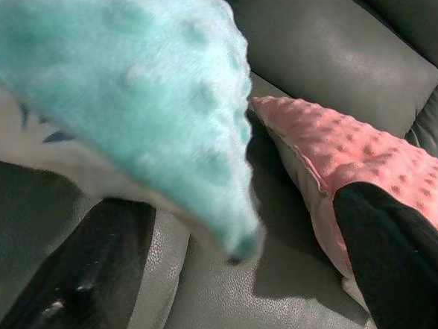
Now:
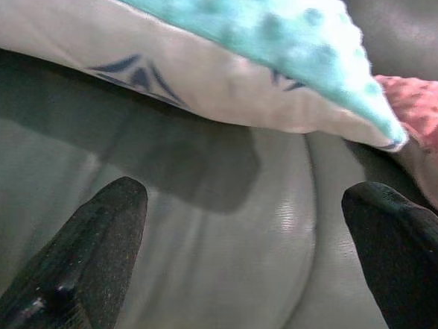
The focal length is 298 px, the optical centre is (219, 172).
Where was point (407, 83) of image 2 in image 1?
[322, 115]
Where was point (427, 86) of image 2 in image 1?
[340, 121]
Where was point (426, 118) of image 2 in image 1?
[329, 157]
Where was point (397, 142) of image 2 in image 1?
moved
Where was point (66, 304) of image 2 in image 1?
on the gripper
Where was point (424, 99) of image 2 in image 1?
[332, 135]
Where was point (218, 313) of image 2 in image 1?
out of view
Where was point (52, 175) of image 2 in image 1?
out of view
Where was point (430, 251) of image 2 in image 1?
on the gripper
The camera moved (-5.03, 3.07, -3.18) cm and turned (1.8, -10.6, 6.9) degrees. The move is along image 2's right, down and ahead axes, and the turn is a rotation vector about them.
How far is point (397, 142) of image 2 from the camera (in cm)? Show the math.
In image 1: it moved, so can't triangulate
Estimated depth: about 16.7 cm
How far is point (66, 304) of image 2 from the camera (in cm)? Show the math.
In image 1: it moves with the camera, so can't triangulate
Estimated depth: about 5.5 cm
